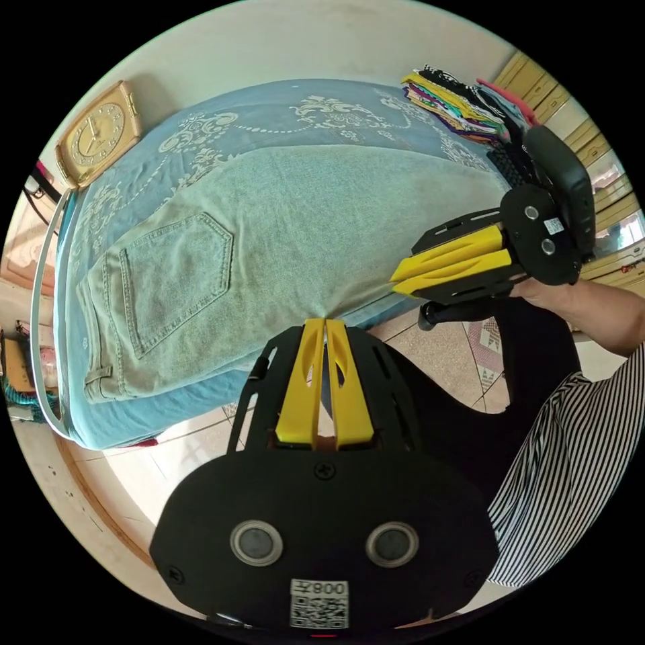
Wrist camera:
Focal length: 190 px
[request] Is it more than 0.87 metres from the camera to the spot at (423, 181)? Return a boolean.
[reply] False
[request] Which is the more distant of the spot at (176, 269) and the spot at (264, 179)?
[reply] I think the spot at (264, 179).
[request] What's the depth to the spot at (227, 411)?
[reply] It's roughly 0.885 metres from the lens.
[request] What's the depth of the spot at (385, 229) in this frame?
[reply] Roughly 0.323 metres.
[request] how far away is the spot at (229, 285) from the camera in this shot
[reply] Its depth is about 0.273 metres.
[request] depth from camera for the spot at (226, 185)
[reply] It's roughly 0.288 metres from the lens.
